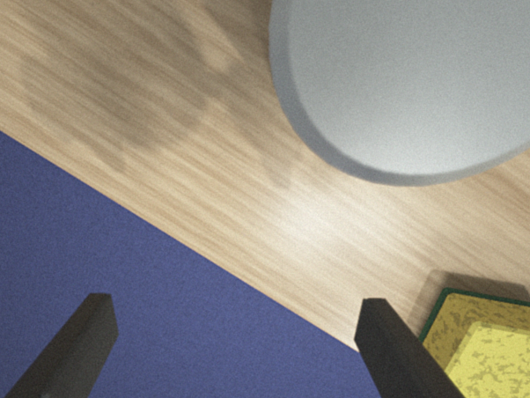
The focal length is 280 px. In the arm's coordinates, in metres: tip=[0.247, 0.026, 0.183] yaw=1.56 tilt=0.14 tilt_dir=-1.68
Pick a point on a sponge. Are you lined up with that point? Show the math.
Sponge: pixel (489, 352)
Going straight down, the gripper lands at: (254, 222)
Error right in the picture: about 0.147 m
Error up in the picture: about -0.060 m
Picture right, in the arm's axes = (cos(yaw), sin(yaw)) = (cos(1.56), sin(1.56)) = (0.011, 1.000)
Picture up, in the arm's axes = (-sin(yaw), cos(yaw)) = (-1.000, 0.011)
Move = error right * picture right + error up * picture up = 0.147 * (0.011, 1.000) + (-0.060) * (-1.000, 0.011) = (0.062, 0.146) m
New position = tip + move = (0.247, 0.026) + (0.062, 0.146) = (0.309, 0.172) m
Distance to move = sqrt(0.062^2 + 0.146^2) = 0.159 m
Lined up (within 0.02 m)? 0.159 >= 0.02, so no
